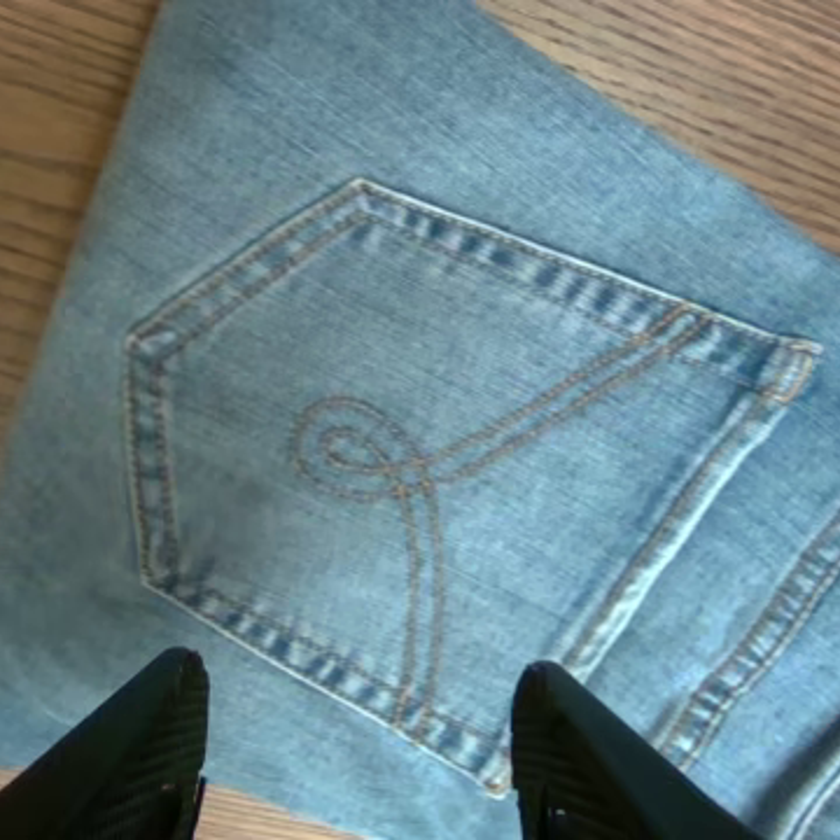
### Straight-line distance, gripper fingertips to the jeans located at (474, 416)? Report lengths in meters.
0.125

